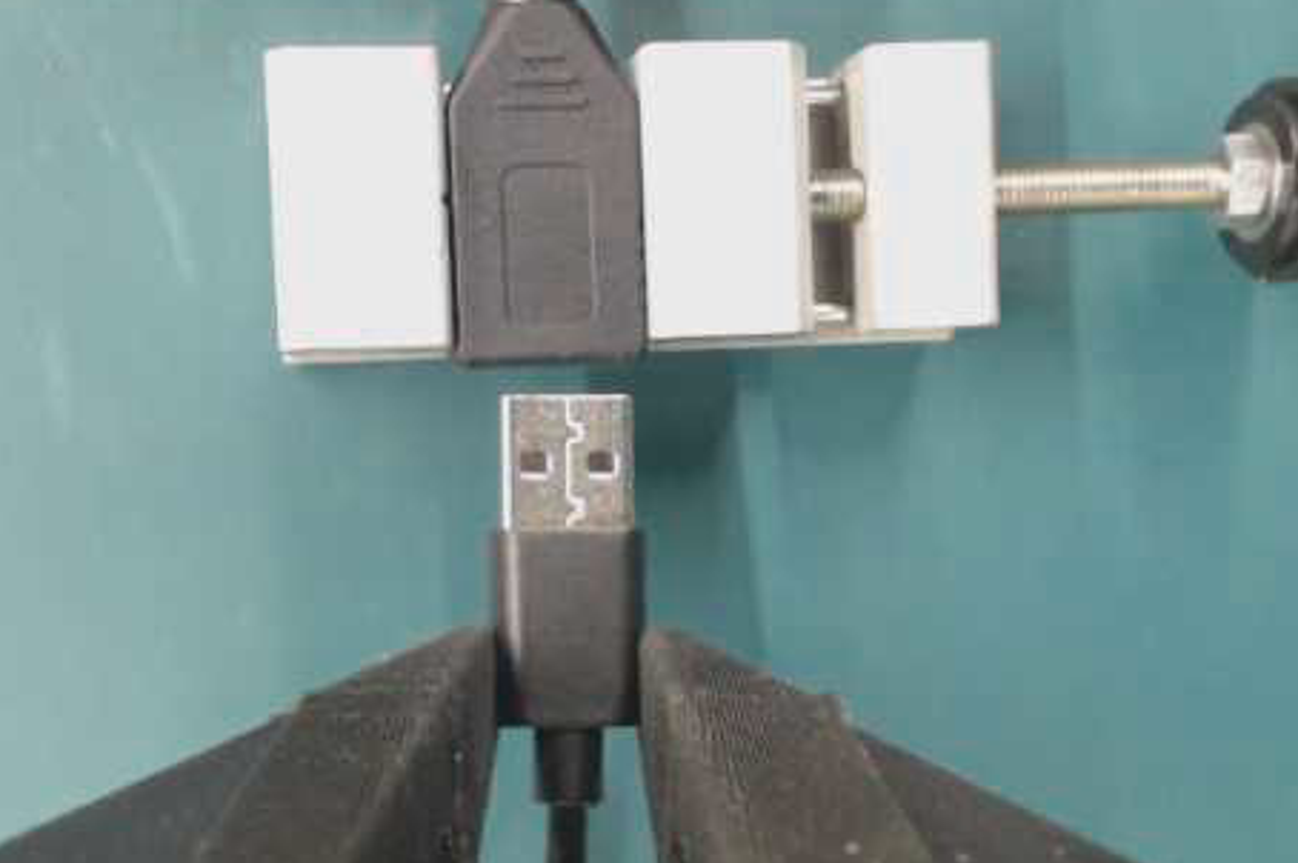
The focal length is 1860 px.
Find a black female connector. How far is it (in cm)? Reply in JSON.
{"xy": [547, 210], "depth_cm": 16.5}
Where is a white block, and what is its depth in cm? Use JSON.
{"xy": [361, 210], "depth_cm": 16.2}
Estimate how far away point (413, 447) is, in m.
0.18
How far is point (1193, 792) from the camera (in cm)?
19.7
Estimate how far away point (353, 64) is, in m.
0.16
